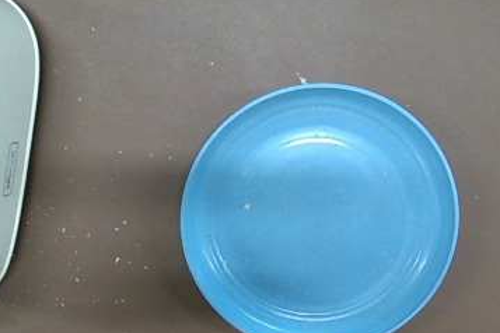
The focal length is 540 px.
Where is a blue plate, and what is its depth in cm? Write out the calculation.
Position in the image: (320, 207)
Edges: (181, 218), (458, 218)
Span in the image = 458 − 181 = 277 px
Real span ≈ 19.8 cm
Depth = focal length × real span / span in the image = 540 × 19.8 / 277 = 38.6 cm
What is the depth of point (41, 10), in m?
0.385
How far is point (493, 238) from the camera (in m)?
0.415
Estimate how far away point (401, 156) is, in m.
0.390
